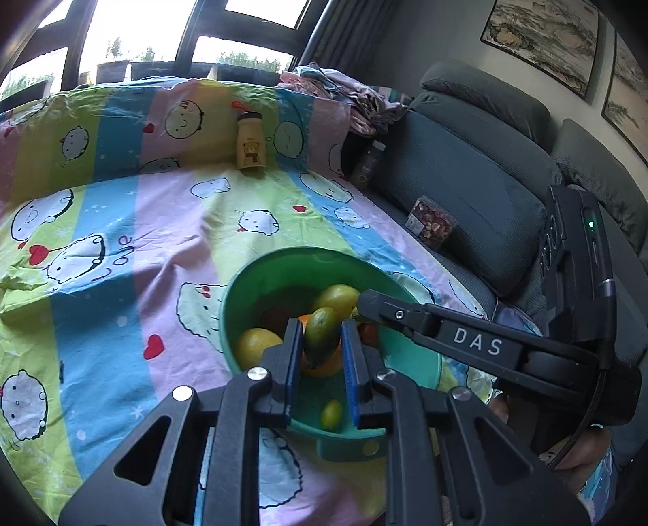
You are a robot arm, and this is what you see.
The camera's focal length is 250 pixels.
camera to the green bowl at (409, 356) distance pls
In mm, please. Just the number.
245

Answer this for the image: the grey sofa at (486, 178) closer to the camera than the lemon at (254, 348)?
Nope.

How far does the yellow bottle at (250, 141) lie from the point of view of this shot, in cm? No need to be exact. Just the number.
49

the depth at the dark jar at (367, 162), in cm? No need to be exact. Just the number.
71

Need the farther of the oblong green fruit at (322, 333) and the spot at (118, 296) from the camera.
spot at (118, 296)

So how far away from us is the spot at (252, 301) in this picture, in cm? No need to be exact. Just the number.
25

